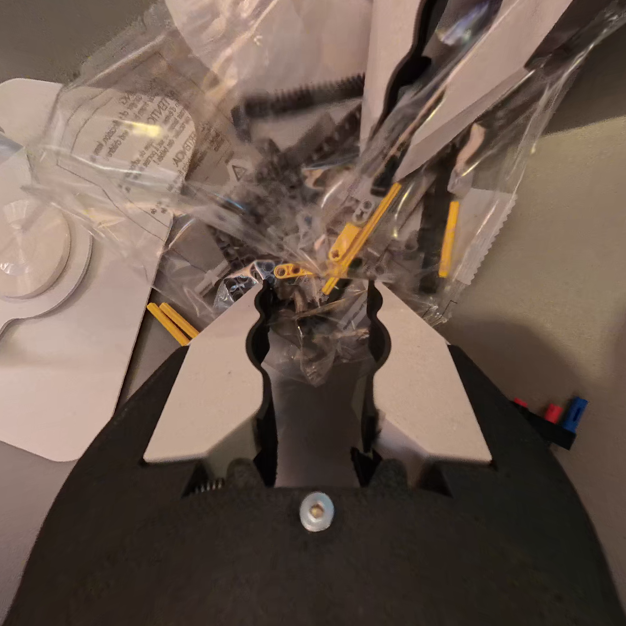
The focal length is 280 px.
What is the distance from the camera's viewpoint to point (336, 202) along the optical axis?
15.0cm

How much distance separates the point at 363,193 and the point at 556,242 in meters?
0.10

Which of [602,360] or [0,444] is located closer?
[602,360]

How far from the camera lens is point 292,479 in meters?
0.15

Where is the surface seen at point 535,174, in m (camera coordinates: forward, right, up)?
(0.146, 0.115, 0.072)

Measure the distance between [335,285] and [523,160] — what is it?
11.7 centimetres

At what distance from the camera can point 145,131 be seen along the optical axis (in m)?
0.16

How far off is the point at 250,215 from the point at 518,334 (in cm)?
14.9

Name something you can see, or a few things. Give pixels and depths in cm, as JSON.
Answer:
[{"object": "white card sheet", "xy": [53, 360], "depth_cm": 17.4}]

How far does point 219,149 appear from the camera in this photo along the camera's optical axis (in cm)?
17.2

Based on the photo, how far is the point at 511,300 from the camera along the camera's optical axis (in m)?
0.14

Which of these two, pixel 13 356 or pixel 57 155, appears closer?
pixel 57 155

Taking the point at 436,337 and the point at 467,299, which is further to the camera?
the point at 467,299

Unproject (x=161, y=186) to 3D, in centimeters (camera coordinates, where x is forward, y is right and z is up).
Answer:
(17.4, -9.1, 7.7)

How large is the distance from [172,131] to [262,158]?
5.3 centimetres

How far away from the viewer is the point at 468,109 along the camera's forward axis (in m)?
0.12

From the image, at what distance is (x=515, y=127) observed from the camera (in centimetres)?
14.7

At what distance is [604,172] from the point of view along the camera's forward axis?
14.0 cm
